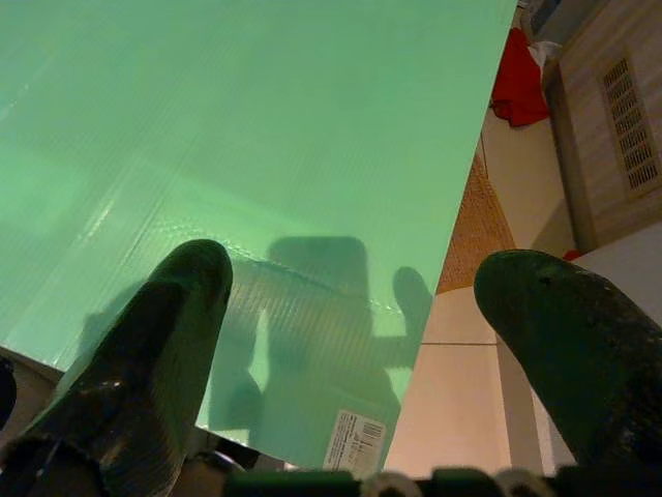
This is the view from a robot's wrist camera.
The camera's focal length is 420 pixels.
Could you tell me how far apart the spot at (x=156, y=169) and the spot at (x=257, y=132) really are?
They're about 5.7 centimetres apart.
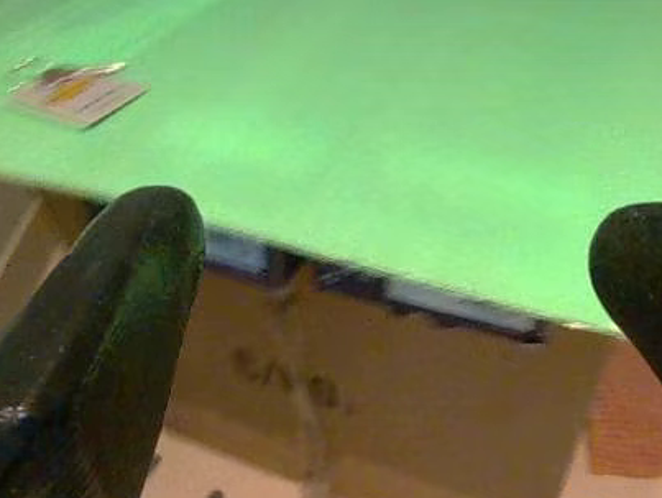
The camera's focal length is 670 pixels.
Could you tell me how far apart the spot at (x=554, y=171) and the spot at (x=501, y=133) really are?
They're about 4.0 centimetres apart.
